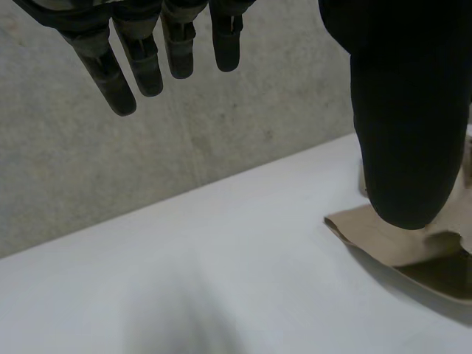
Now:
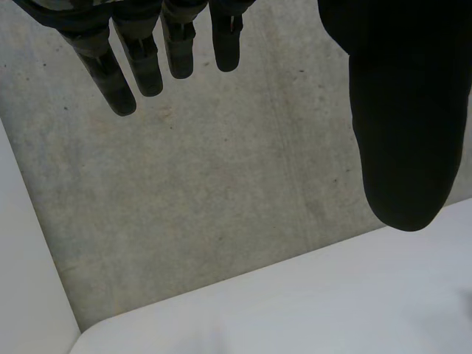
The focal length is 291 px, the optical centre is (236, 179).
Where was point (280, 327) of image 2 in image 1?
[151, 256]
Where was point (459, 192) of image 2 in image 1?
[336, 131]
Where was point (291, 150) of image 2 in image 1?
[174, 81]
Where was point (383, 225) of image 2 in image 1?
[269, 161]
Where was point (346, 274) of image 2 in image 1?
[226, 204]
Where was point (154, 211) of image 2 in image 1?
[9, 146]
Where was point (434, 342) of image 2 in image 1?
[283, 250]
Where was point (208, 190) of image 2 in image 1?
[78, 123]
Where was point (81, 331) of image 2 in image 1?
out of view
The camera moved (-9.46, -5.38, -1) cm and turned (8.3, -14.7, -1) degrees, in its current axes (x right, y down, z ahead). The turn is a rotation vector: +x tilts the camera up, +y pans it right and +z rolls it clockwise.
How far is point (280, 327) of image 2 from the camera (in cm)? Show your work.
Same point in image 1: (151, 256)
Lens distortion: small
With the camera's turn undone = (151, 256) rotated by (-8.3, 14.7, 1) degrees = (224, 298)
Shift in x = 224 - 280 = -56 px
Pixels from centre = 224 - 236 = -12 px
Depth = (focal length * move right - pixels from centre * move ahead) / shift = (291 * (-9.46) - (-12) * (-1)) / (-56) = (-2752.86 - 12) / (-56) = -2764.86 / (-56) = 49.4 cm
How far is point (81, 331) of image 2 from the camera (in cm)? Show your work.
Same point in image 1: out of view, so can't triangulate
Depth ≈ 64.3 cm
